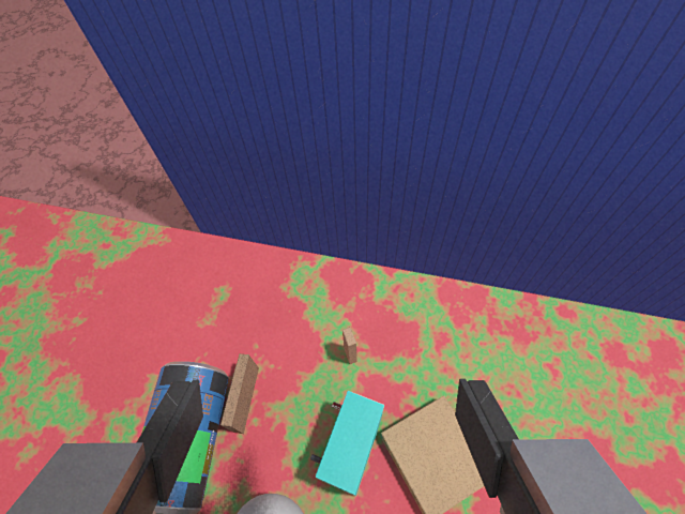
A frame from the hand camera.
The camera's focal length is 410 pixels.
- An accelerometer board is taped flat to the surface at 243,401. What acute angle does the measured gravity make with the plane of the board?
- Roughly 0°.
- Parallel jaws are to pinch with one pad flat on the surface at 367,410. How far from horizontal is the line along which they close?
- Roughly 90°.
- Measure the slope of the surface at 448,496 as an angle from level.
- Roughly 0°.
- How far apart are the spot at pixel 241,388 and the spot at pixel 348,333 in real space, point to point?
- Roughly 11 centimetres.
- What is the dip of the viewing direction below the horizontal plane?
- Roughly 59°.
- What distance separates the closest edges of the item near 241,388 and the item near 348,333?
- Roughly 9 centimetres.
